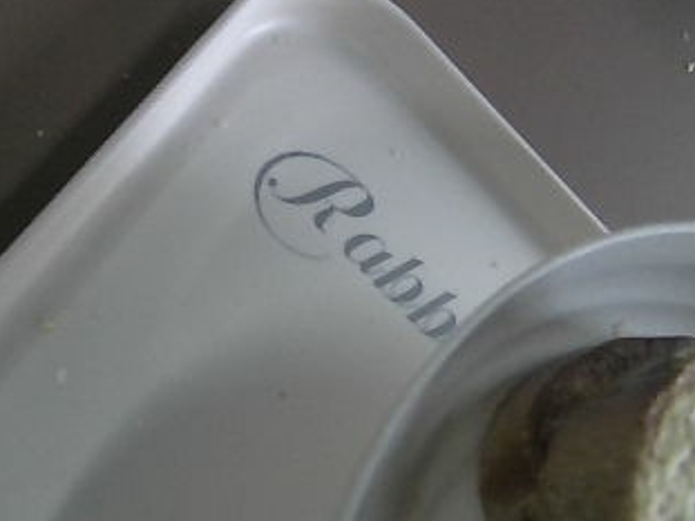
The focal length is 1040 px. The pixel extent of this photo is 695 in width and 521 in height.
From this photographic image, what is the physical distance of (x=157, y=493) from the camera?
0.19 meters

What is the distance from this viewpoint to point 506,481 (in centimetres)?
18.0

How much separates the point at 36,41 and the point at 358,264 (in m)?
0.09

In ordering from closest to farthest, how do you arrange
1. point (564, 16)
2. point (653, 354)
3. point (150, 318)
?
point (653, 354) → point (150, 318) → point (564, 16)

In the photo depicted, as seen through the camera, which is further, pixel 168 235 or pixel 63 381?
pixel 168 235

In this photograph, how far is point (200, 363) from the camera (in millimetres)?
206

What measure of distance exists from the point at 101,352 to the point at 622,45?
192 mm

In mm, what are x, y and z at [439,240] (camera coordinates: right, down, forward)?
(21, -5, 251)

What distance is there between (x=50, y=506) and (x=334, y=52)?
122 millimetres

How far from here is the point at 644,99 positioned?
31.5 cm

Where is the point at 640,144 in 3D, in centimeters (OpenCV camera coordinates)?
(8.2, -3.3, 30.8)

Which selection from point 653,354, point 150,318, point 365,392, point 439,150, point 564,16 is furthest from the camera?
point 564,16

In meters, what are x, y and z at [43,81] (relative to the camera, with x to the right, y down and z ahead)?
(-0.061, -0.036, 0.203)

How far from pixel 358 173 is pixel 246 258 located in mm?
39

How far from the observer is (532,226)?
26.9cm

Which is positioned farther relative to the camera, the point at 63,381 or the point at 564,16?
the point at 564,16

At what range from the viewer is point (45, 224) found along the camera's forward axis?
0.613 feet

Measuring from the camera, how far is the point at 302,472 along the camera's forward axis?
213 millimetres

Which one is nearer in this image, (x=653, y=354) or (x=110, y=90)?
(x=653, y=354)

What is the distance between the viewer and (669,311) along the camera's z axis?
225mm

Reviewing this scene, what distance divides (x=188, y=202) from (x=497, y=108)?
0.328ft

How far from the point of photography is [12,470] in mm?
178
